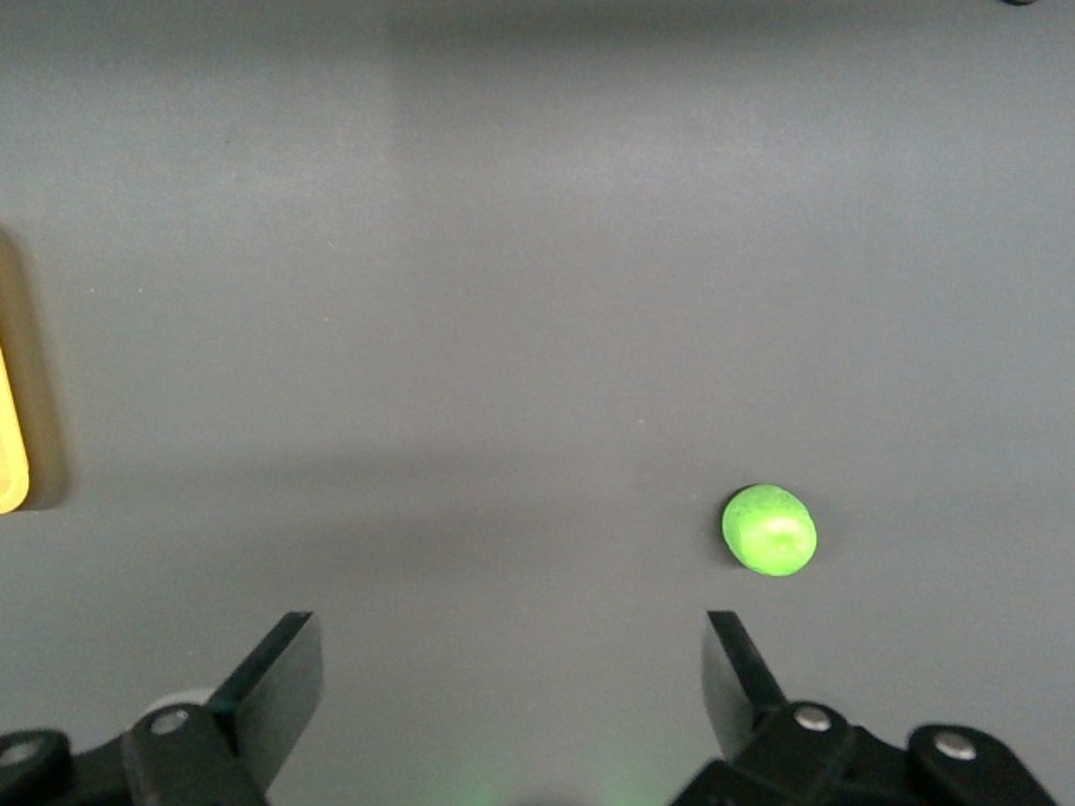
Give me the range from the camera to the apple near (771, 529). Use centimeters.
~53.9cm

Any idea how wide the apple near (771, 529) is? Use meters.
~0.081m

